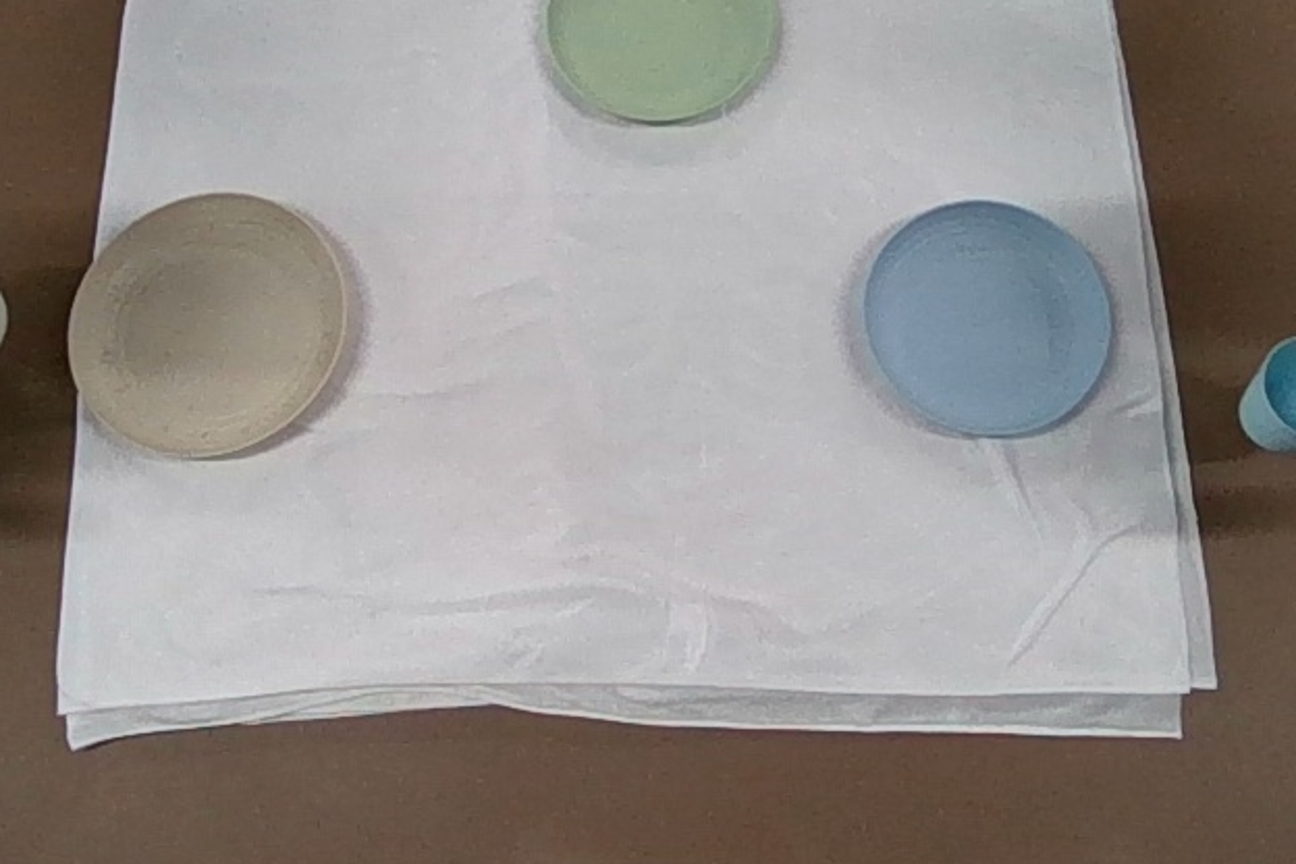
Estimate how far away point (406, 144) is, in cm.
117.9
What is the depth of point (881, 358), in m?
1.091
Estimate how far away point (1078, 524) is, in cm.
104.8
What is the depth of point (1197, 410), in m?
1.084
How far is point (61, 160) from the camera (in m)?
1.188
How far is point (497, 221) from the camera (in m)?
1.151
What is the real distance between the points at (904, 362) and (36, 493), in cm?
70.2
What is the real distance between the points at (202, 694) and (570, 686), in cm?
27.1
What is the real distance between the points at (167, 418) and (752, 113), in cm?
54.5
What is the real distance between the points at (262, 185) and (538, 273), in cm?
25.2
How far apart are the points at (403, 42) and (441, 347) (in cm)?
28.7
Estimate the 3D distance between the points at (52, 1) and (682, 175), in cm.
60.1
